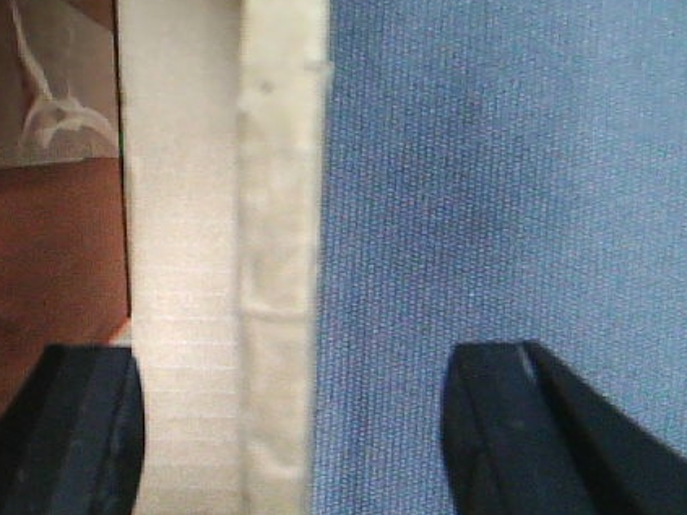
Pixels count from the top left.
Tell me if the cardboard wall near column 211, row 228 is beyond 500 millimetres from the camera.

No

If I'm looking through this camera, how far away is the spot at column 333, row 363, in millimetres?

Its depth is about 261 millimetres.

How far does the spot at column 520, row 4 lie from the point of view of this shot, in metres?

Roughly 0.247 metres from the viewpoint.

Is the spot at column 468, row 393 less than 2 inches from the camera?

No

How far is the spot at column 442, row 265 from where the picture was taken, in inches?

Looks like 10.2 inches.

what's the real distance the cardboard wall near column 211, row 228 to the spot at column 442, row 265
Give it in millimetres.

I get 74 millimetres.

